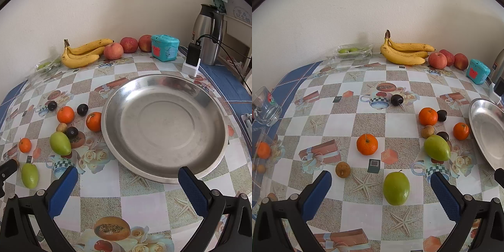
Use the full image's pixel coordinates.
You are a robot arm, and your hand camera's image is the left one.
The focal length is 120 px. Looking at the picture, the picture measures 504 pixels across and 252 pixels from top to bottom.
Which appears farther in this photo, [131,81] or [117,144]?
[131,81]

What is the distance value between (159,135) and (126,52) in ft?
1.233

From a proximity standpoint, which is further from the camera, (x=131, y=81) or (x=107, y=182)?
(x=131, y=81)

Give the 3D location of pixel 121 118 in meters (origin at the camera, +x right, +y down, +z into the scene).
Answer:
(-0.009, -0.014, 0.227)

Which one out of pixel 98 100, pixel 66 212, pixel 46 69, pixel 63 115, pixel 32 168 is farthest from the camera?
pixel 46 69

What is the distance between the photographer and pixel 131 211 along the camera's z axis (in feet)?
0.446

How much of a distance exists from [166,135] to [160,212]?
0.128 m

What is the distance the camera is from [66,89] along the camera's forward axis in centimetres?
31.8

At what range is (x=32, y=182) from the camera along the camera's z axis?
0.487 ft

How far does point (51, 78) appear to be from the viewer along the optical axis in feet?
1.283

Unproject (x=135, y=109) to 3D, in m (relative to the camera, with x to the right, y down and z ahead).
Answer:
(0.020, -0.033, 0.238)

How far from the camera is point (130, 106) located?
0.243 metres

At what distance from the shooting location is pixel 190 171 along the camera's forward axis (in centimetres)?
8.6

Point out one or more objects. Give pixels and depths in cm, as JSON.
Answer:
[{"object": "big round metal dish", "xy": [163, 128], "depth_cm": 20.9}]

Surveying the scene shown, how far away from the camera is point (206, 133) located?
0.620 feet

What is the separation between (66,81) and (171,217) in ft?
1.460

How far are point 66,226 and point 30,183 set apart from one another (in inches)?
3.97

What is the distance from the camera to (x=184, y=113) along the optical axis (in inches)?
8.82
